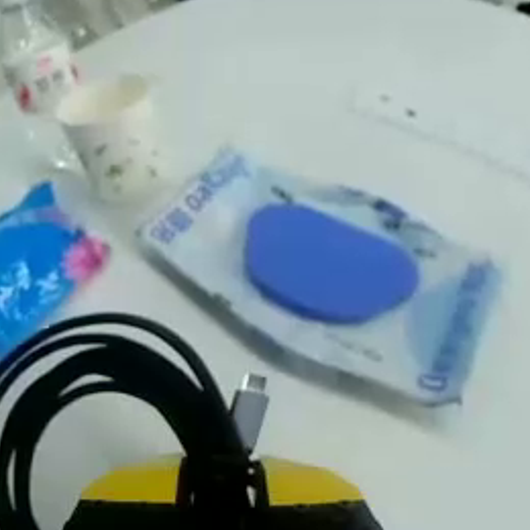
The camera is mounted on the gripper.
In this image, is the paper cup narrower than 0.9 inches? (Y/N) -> N
